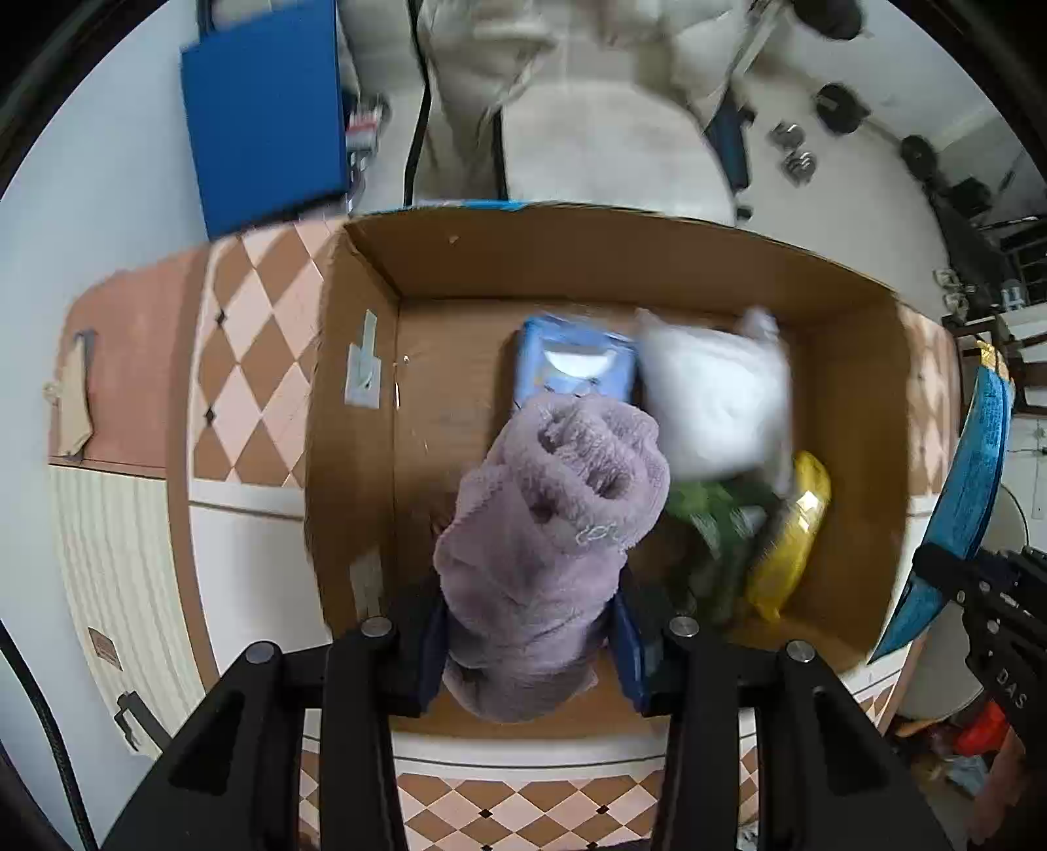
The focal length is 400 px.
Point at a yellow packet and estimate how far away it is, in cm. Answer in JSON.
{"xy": [792, 543], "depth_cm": 21.3}
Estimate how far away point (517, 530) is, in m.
0.083
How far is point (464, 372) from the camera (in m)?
0.249
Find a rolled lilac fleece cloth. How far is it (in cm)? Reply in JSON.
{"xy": [557, 511], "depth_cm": 8.0}
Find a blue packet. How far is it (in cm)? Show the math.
Position in the image: (576, 357)
Edges: (513, 362), (636, 356)
Size in the image = sqrt((636 - 513)**2 + (362 - 356)**2) = 123 px
True size ~ 7.3 cm
Depth = focal length * true size / size in the image = 400 * 7.3 / 123 = 23.7 cm
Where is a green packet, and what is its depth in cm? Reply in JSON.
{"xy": [712, 524], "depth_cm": 20.9}
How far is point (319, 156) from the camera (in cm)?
45.7
